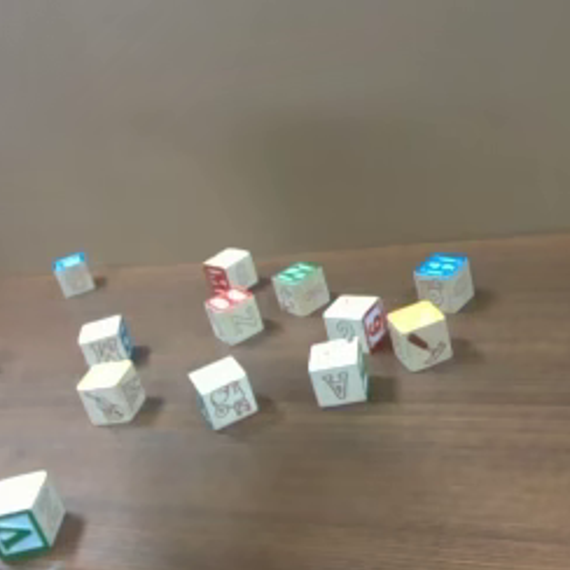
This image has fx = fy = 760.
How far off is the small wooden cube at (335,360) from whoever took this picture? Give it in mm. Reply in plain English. The camera is separated from the small wooden cube at (335,360) by 451 mm.
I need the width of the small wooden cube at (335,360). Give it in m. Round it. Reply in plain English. The physical width of the small wooden cube at (335,360) comes out to 0.03 m.
